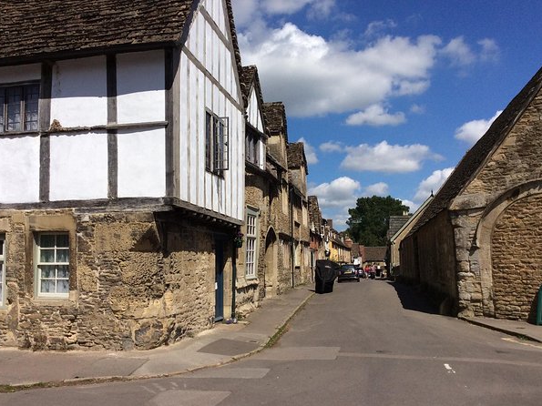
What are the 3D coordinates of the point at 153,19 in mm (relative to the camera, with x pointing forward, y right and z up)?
(10755, -2471, 3858)

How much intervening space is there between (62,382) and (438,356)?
718 centimetres

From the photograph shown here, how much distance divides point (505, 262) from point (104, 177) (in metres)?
12.4

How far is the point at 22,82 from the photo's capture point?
11.2m

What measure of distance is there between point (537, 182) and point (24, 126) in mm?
14418

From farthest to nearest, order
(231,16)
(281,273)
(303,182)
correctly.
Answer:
(303,182) → (281,273) → (231,16)

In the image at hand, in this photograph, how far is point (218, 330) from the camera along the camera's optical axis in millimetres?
13158

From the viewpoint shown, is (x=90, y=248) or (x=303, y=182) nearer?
(x=90, y=248)

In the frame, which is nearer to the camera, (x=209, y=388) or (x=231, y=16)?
(x=209, y=388)

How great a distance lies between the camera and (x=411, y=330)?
14.2 m

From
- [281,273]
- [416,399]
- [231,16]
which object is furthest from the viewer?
[281,273]

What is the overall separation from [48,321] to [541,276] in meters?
13.8

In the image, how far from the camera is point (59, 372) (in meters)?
8.73

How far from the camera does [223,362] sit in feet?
32.7

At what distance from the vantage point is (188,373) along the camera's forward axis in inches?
355

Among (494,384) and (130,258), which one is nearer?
(494,384)

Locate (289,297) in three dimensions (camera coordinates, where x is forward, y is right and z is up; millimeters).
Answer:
(23948, 847, -4400)

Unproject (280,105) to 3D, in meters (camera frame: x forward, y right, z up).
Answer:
(27.73, 0.49, 5.29)

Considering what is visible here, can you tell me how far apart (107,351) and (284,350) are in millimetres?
3761

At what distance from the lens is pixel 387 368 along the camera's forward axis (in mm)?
9281

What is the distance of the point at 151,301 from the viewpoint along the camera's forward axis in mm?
10342

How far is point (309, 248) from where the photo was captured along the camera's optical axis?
41.2 meters

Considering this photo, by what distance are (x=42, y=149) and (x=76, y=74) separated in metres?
1.78
